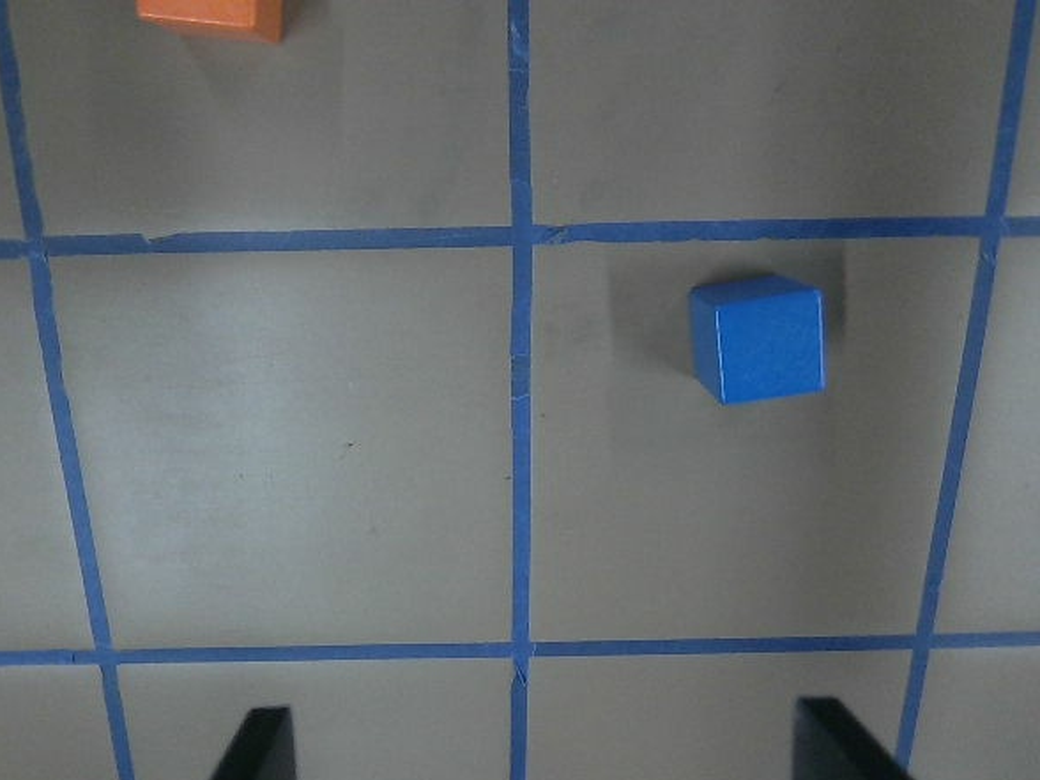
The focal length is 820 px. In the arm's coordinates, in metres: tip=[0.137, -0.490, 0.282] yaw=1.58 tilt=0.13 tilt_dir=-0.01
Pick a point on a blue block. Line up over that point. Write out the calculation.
Blue block: pixel (754, 328)
Spot straight below the gripper: (501, 404)
Gap right in the image ≈ 0.115 m
Gap up in the image ≈ 0.045 m
Image right, in the arm's axes = (cos(yaw), sin(yaw)) = (cos(1.58), sin(1.58)) = (-0.009, 1.000)
Image up, in the arm's axes = (-sin(yaw), cos(yaw)) = (-1.000, -0.009)
Move = gap right · image right + gap up · image up = 0.115 · (-0.009, 1.000) + 0.045 · (-1.000, -0.009) = (-0.046, 0.115) m
Goal = tip + move = (0.137, -0.490) + (-0.046, 0.115) = (0.091, -0.375) m
Distance to move = √((-0.046)² + 0.115²) = 0.124 m
Lined up already (within 0.02 m)? 0.124 ≥ 0.02, so no
